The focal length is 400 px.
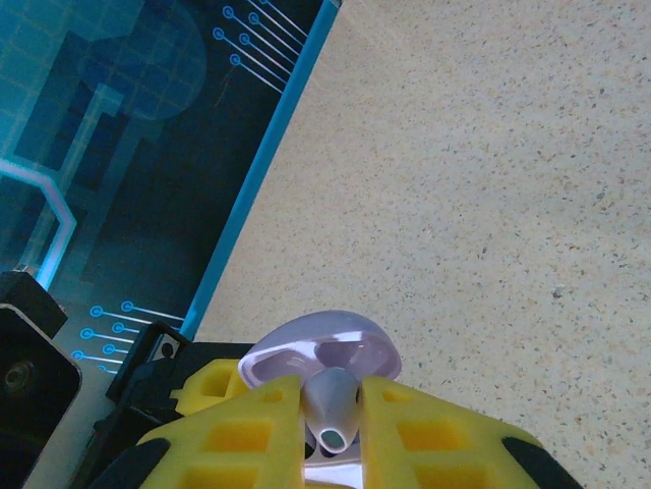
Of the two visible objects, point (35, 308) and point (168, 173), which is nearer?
point (35, 308)

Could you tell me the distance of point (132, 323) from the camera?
640 millimetres

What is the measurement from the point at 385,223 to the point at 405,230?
0.029 meters

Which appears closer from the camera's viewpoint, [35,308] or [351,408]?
[351,408]

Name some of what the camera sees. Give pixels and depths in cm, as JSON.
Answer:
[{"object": "blue-lit wall", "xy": [121, 164], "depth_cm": 58.0}, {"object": "open case", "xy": [323, 351], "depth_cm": 10.5}]

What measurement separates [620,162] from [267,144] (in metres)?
0.528

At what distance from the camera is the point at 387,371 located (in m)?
0.105

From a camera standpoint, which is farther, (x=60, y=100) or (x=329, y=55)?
(x=329, y=55)

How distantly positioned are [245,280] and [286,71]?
15.08 inches

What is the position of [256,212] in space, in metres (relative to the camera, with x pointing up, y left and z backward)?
(0.055, 0.107, -0.606)

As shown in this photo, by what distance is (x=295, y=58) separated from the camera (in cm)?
70.2

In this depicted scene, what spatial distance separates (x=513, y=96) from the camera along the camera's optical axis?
1.126ft

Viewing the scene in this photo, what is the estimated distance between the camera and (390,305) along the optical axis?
365mm

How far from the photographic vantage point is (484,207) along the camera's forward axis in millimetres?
328

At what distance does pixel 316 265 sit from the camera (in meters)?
0.460

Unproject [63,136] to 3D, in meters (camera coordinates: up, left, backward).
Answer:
(0.152, 0.356, -0.532)

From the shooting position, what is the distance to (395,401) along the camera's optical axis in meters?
0.076

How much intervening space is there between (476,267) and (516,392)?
0.316ft
